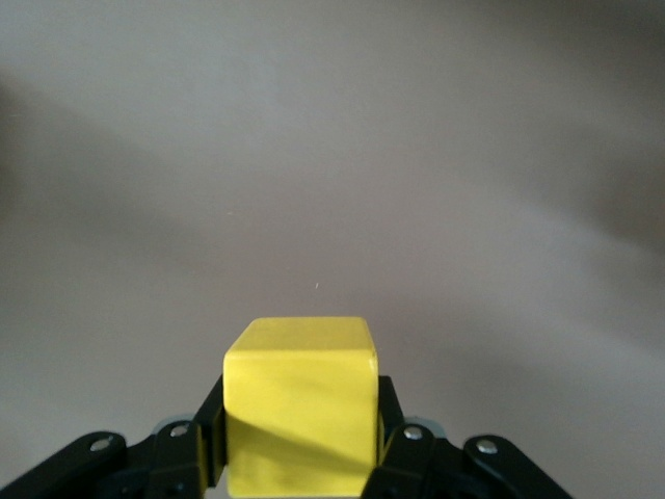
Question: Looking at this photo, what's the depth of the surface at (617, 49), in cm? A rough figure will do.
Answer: Approximately 40cm.

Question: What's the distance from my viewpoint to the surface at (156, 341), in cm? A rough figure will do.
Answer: Depth: 49cm.

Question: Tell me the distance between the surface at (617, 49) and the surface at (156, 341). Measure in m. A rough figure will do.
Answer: About 0.60m.

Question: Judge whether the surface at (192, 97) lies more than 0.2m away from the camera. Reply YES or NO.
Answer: YES.

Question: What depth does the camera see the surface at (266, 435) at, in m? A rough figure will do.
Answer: 0.13m, roughly.

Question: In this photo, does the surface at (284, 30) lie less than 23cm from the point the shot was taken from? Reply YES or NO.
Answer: NO.

